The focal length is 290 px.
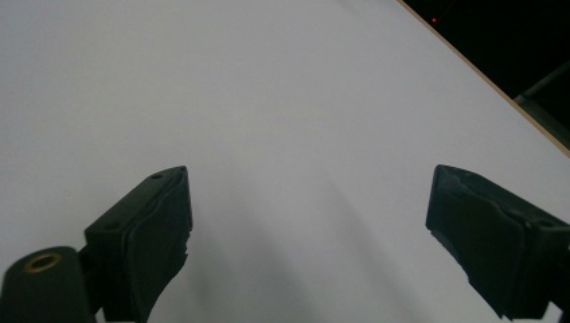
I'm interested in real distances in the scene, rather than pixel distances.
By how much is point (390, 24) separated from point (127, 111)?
0.330 metres

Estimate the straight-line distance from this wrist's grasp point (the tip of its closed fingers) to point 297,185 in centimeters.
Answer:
4.3

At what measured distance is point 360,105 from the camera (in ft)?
0.733

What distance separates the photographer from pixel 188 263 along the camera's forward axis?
0.368ft

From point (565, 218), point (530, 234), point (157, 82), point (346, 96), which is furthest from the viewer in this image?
point (565, 218)

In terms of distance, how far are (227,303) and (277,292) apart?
0.021 metres

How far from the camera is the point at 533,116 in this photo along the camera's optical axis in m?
1.365

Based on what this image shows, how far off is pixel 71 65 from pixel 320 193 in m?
0.141

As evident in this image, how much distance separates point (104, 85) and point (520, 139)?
1.239 feet

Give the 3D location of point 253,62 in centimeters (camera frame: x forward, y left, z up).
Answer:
(20.2, 2.1, 6.8)

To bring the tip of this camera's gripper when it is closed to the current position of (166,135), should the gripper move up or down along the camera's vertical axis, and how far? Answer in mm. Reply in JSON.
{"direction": "up", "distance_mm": 19}

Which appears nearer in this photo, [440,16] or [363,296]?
[363,296]

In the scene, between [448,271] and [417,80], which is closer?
[448,271]

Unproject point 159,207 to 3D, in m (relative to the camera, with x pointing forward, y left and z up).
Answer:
(0.070, 0.030, -0.011)

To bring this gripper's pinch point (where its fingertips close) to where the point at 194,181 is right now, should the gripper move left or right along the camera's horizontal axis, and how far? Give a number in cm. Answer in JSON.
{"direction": "left", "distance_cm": 5.0}

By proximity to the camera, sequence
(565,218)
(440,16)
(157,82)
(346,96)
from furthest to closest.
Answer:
(440,16), (565,218), (346,96), (157,82)

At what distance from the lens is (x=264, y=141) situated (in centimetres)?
16.3

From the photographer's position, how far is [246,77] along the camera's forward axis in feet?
0.624

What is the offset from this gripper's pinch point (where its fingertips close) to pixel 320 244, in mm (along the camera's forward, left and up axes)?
(27, -8, -33)

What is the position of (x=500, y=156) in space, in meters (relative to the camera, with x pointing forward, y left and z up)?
(0.266, -0.198, 0.004)

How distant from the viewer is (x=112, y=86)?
14.5cm

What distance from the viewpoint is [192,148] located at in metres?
0.143

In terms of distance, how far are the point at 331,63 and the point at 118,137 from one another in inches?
6.90

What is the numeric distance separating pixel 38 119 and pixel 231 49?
120 mm

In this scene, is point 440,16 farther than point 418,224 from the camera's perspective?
Yes

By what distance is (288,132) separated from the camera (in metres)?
0.175

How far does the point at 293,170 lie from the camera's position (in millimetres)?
160
